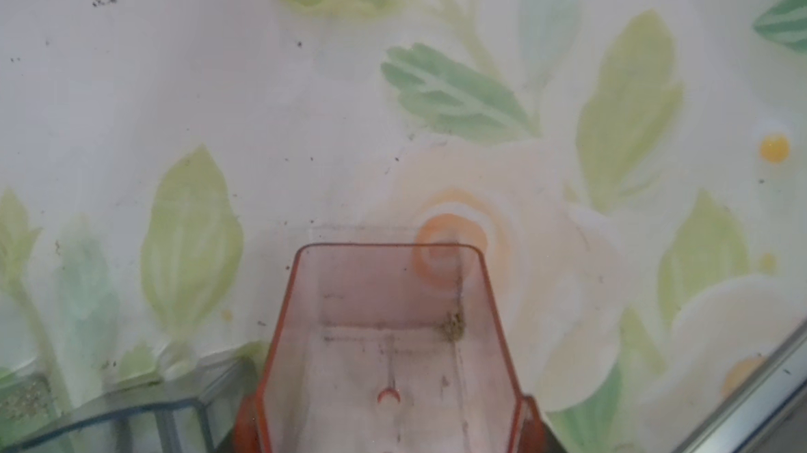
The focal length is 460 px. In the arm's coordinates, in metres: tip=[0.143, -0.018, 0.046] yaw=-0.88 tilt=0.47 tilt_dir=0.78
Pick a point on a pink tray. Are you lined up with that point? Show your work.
Pink tray: pixel (379, 379)
Where the gripper would land: (388, 443)
Gap right in the image ≈ -0.005 m
Gap up in the image ≈ -0.005 m (measured parallel to the ground, though from here the point appears above the landing spot)
Image right, in the arm's axes = (cos(yaw), sin(yaw)) = (cos(-0.88), sin(-0.88)) = (0.637, -0.771)
Image up, in the arm's axes = (-sin(yaw), cos(yaw)) = (0.771, 0.637)
Move = gap right * image right + gap up * image up = -0.005 * (0.637, -0.771) + (-0.005) * (0.771, 0.637) = (-0.007, 0.001) m
Target = tip + move = (0.143, -0.018) + (-0.007, 0.001) = (0.136, -0.017) m
Length of the move = sqrt((-0.007)^2 + 0.001^2) = 0.007 m
Lined up (within 0.02 m)? 0.007 < 0.02, so yes
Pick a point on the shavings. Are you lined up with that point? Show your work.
Shavings: pixel (452, 324)
Where the gripper would land: (388, 443)
Gap right in the image ≈ 0.017 m
Gap up in the image ≈ 0.011 m
Image right, in the arm's axes = (cos(yaw), sin(yaw)) = (cos(-0.88), sin(-0.88)) = (0.637, -0.771)
Image up, in the arm's axes = (-sin(yaw), cos(yaw)) = (0.771, 0.637)
Move = gap right * image right + gap up * image up = 0.017 * (0.637, -0.771) + 0.011 * (0.771, 0.637) = (0.019, -0.006) m
Target = tip + move = (0.143, -0.018) + (0.019, -0.006) = (0.162, -0.024) m
Length of the move = sqrt(0.019^2 + (-0.006)^2) = 0.01992 m
Lined up (within 0.02 m)? 0.01992 < 0.02, so yes
